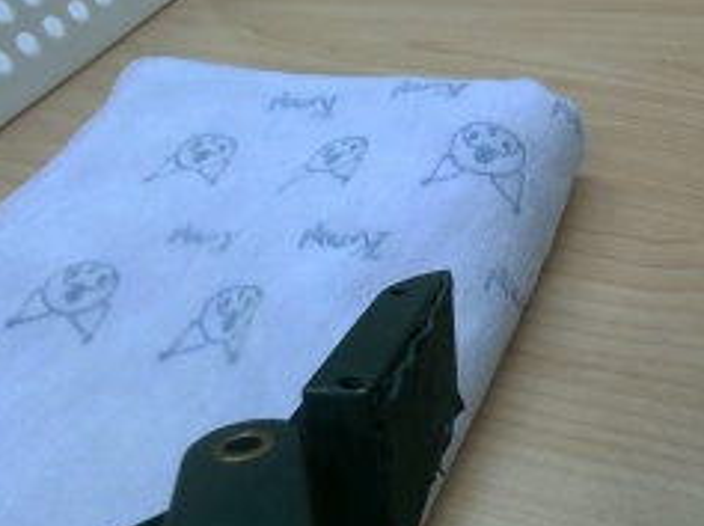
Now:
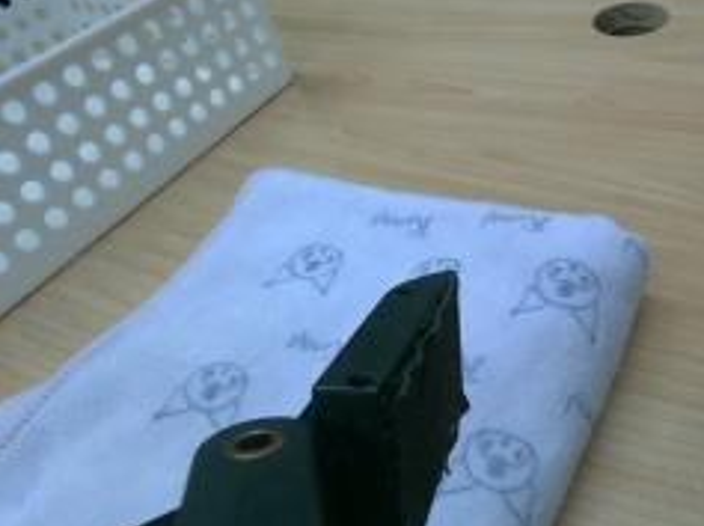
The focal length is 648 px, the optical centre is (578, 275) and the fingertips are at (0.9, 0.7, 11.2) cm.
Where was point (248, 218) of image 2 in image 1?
[126, 110]
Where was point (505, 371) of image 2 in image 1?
[413, 245]
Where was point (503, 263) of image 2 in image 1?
[414, 132]
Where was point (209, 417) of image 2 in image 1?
[72, 321]
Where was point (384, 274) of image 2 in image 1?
[284, 159]
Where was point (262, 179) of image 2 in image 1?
[144, 68]
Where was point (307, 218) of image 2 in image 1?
[196, 107]
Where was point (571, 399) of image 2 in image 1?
[492, 275]
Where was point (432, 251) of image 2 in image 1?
[337, 131]
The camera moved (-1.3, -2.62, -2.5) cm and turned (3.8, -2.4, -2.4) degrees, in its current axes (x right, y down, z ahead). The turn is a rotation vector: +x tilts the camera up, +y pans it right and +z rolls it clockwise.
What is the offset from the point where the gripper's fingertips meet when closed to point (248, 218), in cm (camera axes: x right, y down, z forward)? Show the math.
Same point in image 1: (126, 110)
Lens distortion: small
Without the rotation = (126, 110) rotated by (-3.8, 2.4, 2.4) degrees = (178, 142)
Disparity in y = 142 - 218 = -76 px
Pixels from centre = 142 - 275 = -133 px
Depth = (focal length · move down - pixels from centre · move ahead) / disparity = (648 · (-2.62) - (-133) · (-2.5)) / (-76) = (-1697.76 - 332.5) / (-76) = -2030.26 / (-76) = 26.7 cm
Right of the camera = (x - centre x) · depth / focal length = (248 - 578) · 26.7 / 648 = -13.6 cm
Down from the camera = (y - centre y) · depth / focal length = (218 - 275) · 26.7 / 648 = -2.3 cm
Offset = (right, down, depth) - fingertips = (-13.6, -2.3, 26.7) - (0.9, 0.7, 11.2) = (-14.5, -3.0, 15.5) cm
Would the fingertips close on that exact spot? no
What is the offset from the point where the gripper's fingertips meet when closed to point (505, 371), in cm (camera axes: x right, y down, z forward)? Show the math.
Same point in image 1: (413, 245)
Lens distortion: small
Without the rotation = (413, 245) rotated by (-3.8, 2.4, 2.4) degrees = (442, 282)
Disparity in y = 282 - 371 = -89 px
Pixels from centre = 282 - 275 = 7 px
Depth = (focal length · move down - pixels from centre · move ahead) / disparity = (648 · (-2.62) - 7 · (-2.5)) / (-89) = (-1697.76 - (-17.5)) / (-89) = -1680.26 / (-89) = 18.9 cm
Right of the camera = (x - centre x) · depth / focal length = (505 - 578) · 18.9 / 648 = -2.1 cm
Down from the camera = (y - centre y) · depth / focal length = (371 - 275) · 18.9 / 648 = 2.8 cm
Offset = (right, down, depth) - fingertips = (-2.1, 2.8, 18.9) - (0.9, 0.7, 11.2) = (-3.0, 2.1, 7.7) cm
Would the fingertips close on that exact spot? no
